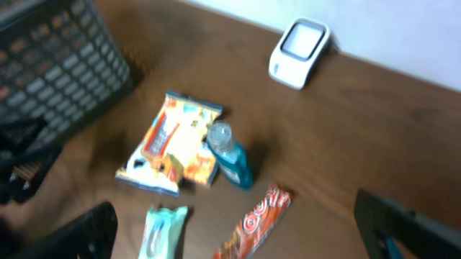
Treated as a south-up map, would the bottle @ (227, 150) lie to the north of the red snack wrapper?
No.
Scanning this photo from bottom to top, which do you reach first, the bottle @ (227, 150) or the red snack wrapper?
The red snack wrapper.
